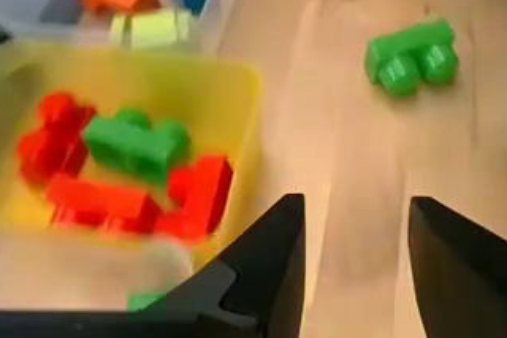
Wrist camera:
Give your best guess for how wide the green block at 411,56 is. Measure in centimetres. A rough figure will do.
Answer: 4
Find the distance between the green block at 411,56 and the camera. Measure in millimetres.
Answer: 372
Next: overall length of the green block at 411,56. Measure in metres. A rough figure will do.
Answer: 0.06
